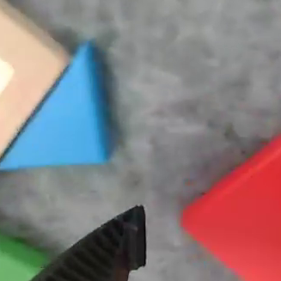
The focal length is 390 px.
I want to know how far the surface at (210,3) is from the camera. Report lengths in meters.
approximately 0.102 m
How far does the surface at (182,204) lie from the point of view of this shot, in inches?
approximately 5.0 in
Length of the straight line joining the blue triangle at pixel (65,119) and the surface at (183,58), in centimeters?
approximately 3.7 cm
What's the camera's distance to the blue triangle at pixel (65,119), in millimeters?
approximately 109 mm
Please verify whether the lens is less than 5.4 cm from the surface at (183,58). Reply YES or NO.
NO
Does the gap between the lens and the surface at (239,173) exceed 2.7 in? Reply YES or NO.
YES
